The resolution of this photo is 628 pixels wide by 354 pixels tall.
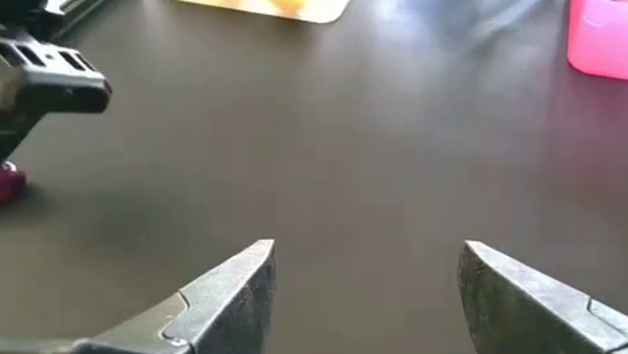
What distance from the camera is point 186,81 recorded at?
1.271 feet

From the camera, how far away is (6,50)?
0.711 ft

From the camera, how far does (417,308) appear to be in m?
0.245

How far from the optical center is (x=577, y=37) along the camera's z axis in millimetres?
346

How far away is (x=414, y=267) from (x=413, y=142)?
104mm

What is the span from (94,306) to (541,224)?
281 mm

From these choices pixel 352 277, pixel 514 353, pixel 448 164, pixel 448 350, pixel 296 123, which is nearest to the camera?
pixel 514 353

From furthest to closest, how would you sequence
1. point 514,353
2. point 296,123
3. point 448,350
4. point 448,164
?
1. point 296,123
2. point 448,164
3. point 448,350
4. point 514,353

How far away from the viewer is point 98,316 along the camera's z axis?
0.255 meters

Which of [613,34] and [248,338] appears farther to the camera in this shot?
[613,34]

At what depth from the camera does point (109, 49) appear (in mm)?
428

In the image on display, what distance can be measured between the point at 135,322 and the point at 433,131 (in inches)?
11.59

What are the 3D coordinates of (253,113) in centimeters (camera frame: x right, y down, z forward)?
(-4.9, -5.1, 35.6)

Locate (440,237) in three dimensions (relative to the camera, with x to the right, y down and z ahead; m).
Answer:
(0.080, 0.038, 0.272)

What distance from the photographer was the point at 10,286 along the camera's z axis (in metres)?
0.272

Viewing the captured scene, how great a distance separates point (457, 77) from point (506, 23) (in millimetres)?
98

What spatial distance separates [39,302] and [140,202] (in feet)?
0.280

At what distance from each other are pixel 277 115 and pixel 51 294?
0.200 metres

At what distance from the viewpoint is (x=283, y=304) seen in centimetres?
25.2

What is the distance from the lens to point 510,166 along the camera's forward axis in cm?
30.4

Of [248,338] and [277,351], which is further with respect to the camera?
[277,351]

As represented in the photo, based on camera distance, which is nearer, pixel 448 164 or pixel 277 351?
pixel 277 351

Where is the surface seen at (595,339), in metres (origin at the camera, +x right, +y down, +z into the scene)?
(0.039, 0.023, 0.059)
